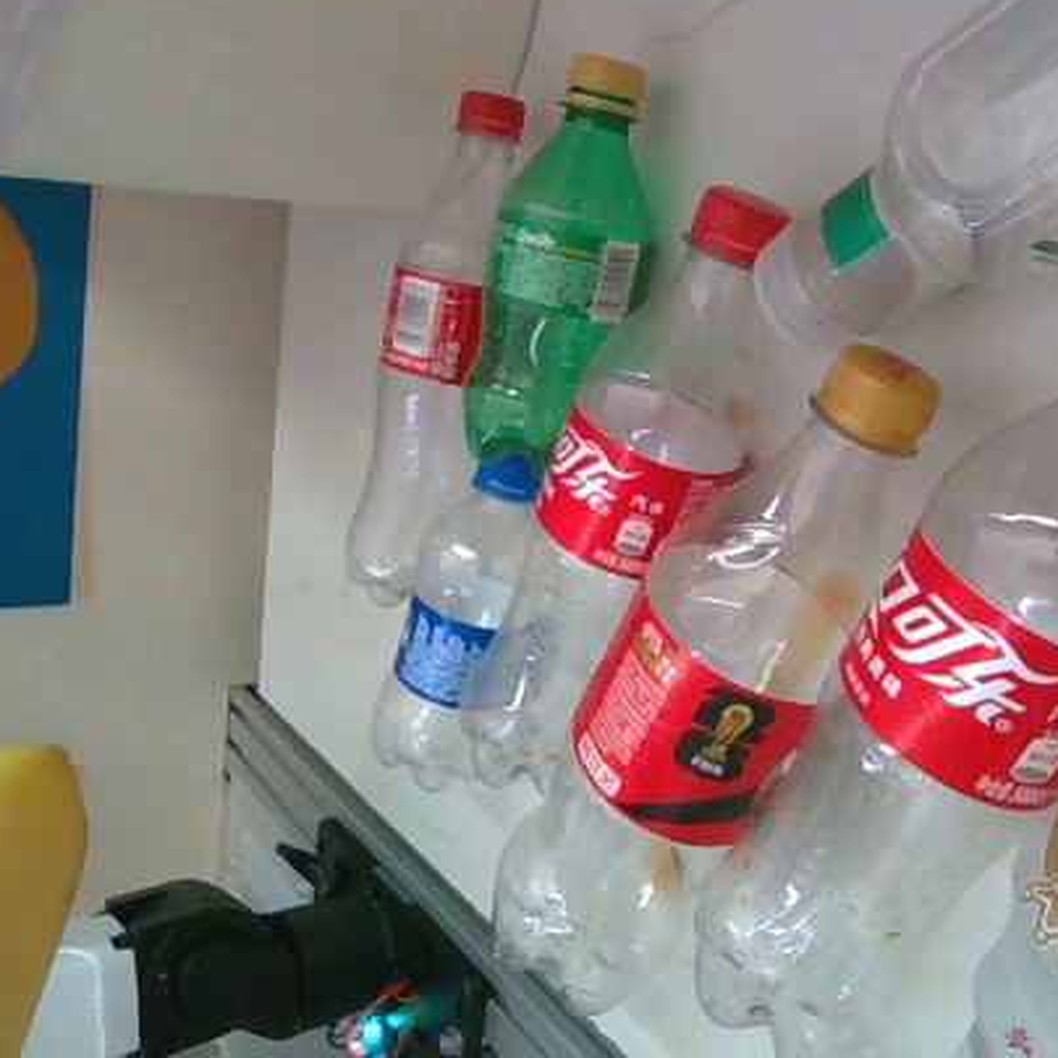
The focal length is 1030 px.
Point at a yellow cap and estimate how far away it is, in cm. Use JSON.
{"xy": [875, 396], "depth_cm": 26.8}
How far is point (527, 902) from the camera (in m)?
0.353
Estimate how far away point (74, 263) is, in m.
0.729
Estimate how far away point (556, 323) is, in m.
0.390
